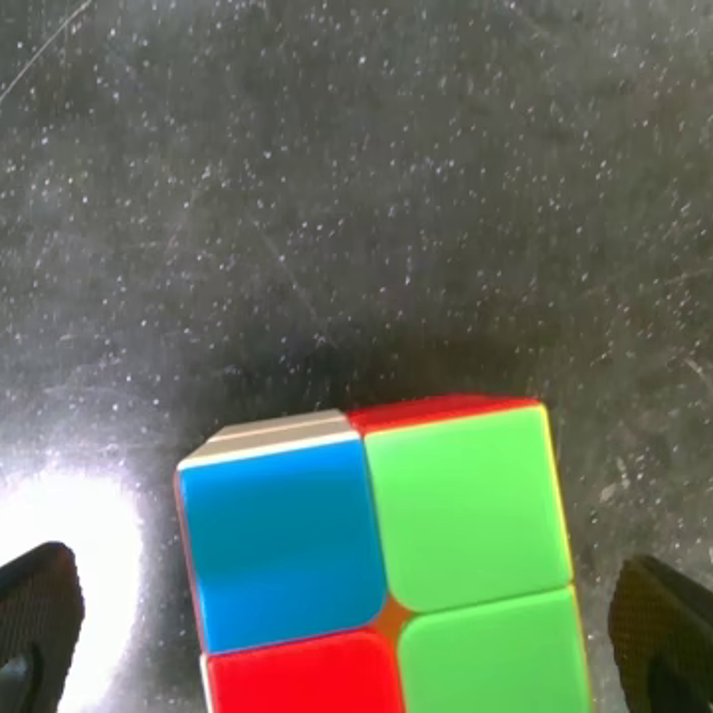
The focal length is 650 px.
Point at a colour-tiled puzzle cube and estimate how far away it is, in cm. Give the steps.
Position in the image: (375, 525)
Endpoints: (196, 594), (567, 547)
Span in pixels = sqrt((567 - 196)**2 + (594 - 547)**2) = 374 px
Actual span ~ 4.9 cm
Distance = focal length * actual span / span in pixels = 650 * 4.9 / 374 = 8.5 cm
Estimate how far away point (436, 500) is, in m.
0.09
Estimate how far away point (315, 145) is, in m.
0.14
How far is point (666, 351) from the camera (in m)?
0.14
